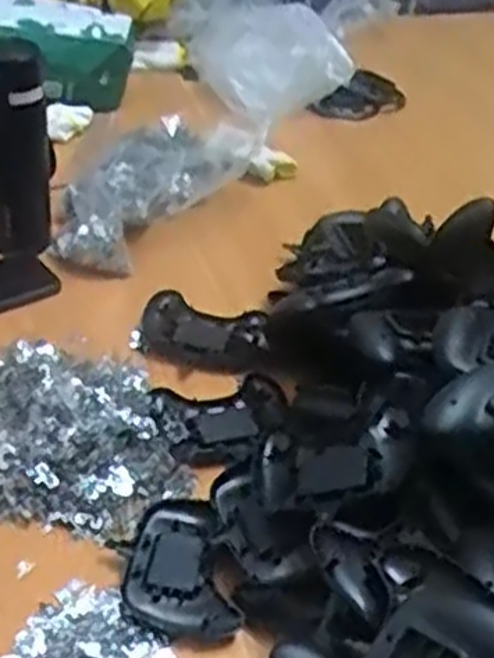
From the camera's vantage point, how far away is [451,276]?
0.852m

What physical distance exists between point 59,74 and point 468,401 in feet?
3.453

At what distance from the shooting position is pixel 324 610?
24.84 inches

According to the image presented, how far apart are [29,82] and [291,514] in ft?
1.894

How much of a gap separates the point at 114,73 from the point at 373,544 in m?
1.107

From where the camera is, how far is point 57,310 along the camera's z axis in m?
1.041

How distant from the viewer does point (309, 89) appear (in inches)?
57.45

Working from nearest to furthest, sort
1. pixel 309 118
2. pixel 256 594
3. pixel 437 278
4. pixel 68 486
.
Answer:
pixel 256 594 → pixel 68 486 → pixel 437 278 → pixel 309 118

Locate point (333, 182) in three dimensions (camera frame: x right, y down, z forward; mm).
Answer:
(132, -224, 1474)

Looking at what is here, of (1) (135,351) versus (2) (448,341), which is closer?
(2) (448,341)

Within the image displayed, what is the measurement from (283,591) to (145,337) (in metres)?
0.396

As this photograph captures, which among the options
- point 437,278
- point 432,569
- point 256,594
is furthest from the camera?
point 437,278

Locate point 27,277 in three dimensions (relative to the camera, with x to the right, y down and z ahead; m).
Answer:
(-0.261, -0.061, 1.082)

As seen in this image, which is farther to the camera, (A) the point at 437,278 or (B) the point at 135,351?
(B) the point at 135,351

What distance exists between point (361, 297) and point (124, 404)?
24.0 cm

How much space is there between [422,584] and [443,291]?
34.2 cm

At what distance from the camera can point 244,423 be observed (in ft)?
2.804

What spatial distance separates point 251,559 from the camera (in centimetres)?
69.4

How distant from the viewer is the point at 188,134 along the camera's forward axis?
1280 mm

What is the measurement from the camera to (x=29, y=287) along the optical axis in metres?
1.069

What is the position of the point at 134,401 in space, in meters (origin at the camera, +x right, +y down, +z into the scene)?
(-0.105, 0.067, 0.846)

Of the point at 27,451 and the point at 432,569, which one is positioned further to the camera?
the point at 27,451

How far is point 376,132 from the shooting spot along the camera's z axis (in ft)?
5.112
